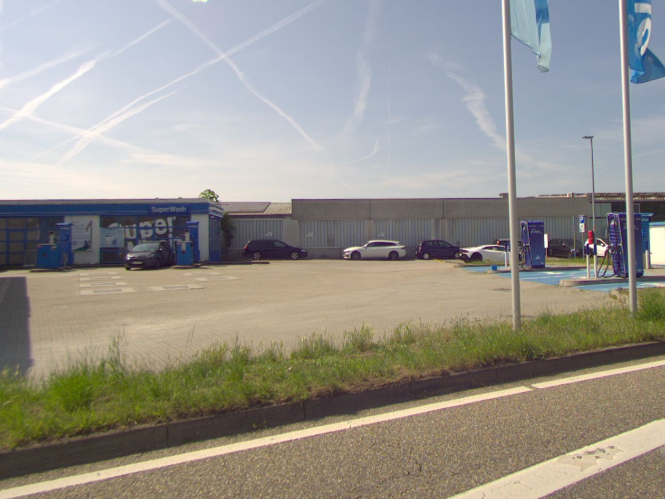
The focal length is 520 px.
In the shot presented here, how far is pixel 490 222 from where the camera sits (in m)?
42.0

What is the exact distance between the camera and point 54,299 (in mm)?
15341

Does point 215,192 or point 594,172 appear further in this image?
point 215,192

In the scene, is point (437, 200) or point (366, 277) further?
point (437, 200)

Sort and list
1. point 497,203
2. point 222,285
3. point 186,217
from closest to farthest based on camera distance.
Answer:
point 222,285 → point 186,217 → point 497,203

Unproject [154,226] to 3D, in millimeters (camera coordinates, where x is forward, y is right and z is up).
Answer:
(32307, -10739, 1409)

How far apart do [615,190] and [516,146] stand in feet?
139

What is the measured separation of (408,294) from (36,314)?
31.7 ft

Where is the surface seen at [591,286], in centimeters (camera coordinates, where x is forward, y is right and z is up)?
(1640, 829, -115)

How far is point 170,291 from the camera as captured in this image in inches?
661

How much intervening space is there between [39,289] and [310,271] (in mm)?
11855

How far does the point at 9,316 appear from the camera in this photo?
12.3 m

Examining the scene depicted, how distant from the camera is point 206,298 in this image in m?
14.7

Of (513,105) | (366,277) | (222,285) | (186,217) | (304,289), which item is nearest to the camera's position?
(513,105)

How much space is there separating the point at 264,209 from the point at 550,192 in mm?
28906

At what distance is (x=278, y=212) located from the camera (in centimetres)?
4171

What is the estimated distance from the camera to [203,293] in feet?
53.1

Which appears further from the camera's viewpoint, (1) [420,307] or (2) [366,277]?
(2) [366,277]

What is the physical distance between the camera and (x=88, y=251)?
32112mm

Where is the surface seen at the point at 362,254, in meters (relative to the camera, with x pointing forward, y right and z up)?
(38.61, 2.22, -0.35)

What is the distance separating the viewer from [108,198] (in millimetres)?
32005

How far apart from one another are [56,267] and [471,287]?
73.9 ft

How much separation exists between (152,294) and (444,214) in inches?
1157
